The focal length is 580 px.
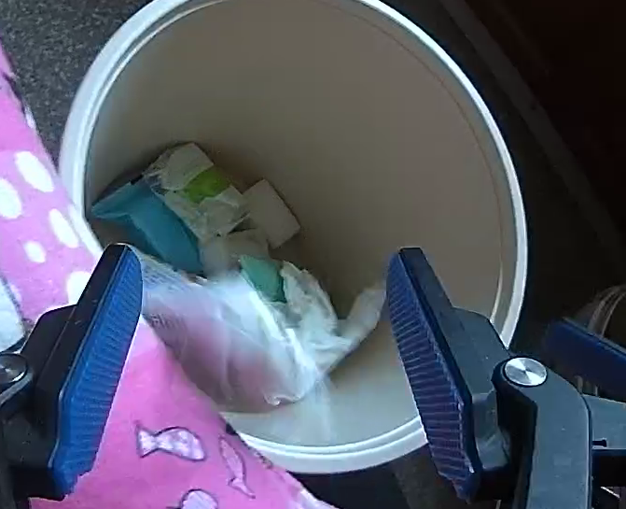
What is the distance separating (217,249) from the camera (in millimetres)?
469

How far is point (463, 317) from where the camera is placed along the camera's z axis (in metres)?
0.100

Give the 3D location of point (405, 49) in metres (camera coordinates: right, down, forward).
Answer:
(0.059, -0.125, 0.341)

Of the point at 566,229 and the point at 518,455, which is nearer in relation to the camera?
the point at 518,455

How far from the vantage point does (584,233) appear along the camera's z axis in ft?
3.363

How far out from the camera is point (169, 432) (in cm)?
15.0

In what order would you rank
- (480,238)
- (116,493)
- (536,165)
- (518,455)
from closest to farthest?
(518,455), (116,493), (480,238), (536,165)

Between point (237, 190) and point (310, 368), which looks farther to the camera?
point (237, 190)

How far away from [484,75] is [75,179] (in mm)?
927

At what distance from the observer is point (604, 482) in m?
0.076

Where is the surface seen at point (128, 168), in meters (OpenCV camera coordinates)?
(-0.149, -0.067, 0.446)

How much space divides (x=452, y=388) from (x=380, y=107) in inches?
12.82

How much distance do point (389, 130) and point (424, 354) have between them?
31.7 centimetres

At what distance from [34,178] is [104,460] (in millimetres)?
82

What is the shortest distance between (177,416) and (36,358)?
8.1 centimetres

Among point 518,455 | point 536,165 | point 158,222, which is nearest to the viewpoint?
point 518,455

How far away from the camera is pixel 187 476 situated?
0.146 meters

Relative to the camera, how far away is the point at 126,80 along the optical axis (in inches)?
10.71

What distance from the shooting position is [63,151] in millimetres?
221

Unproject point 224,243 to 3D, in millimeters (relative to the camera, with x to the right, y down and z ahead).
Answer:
(-73, -9, 472)

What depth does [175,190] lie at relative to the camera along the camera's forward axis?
44.8cm

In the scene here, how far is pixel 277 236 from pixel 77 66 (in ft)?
1.314

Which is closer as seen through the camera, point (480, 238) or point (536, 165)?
point (480, 238)
